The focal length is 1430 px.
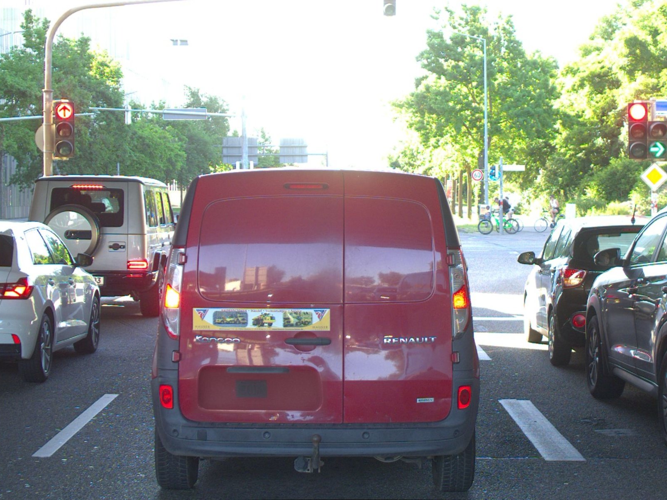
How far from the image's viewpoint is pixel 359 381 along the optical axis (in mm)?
7268

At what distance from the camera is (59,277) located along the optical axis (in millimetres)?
12809

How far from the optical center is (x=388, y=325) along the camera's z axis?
7.29m

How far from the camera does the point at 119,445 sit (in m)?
9.42

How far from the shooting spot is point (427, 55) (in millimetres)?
77832

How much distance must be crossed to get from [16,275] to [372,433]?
18.7 feet

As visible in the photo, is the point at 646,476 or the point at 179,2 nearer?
the point at 646,476

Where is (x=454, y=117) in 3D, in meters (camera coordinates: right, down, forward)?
(6.68, -7.28, 79.12)

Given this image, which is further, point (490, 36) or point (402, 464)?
point (490, 36)

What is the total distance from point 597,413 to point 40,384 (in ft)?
15.8

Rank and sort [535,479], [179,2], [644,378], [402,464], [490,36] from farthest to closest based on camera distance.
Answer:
1. [490,36]
2. [179,2]
3. [644,378]
4. [535,479]
5. [402,464]

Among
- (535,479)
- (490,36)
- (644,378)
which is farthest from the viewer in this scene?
(490,36)

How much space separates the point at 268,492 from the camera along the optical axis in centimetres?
751

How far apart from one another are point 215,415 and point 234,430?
13cm

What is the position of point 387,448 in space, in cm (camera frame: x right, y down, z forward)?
(27, 99, 722)

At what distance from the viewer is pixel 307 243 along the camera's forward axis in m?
7.31

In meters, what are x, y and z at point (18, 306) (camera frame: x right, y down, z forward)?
(-2.66, 0.48, 12.11)

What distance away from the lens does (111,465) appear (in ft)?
28.5

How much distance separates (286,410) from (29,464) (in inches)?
86.8

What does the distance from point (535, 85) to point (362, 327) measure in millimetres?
69260

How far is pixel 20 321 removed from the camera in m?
12.1

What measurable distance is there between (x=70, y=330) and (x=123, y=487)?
5.23m

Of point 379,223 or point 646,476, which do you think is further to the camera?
point 646,476
